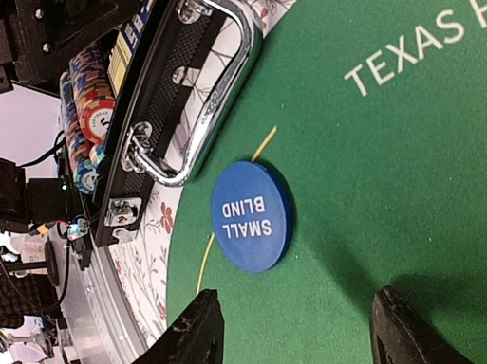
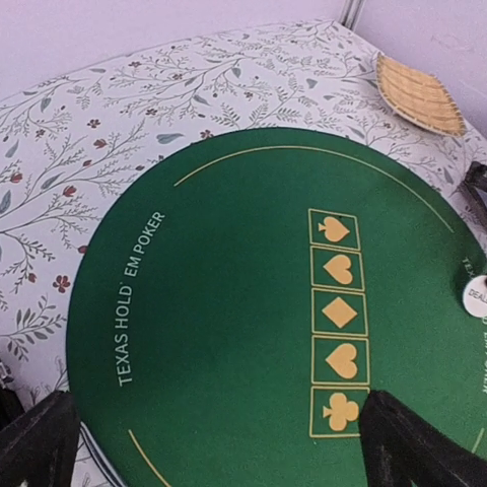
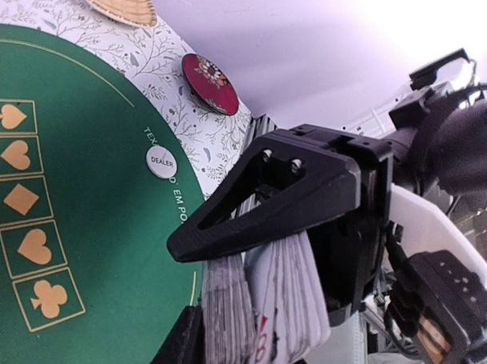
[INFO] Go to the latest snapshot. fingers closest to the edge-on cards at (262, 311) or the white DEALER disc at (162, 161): edge-on cards
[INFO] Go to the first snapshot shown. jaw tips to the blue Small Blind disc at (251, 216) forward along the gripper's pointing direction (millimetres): 43
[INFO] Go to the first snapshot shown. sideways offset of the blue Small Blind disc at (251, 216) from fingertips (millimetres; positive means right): -18
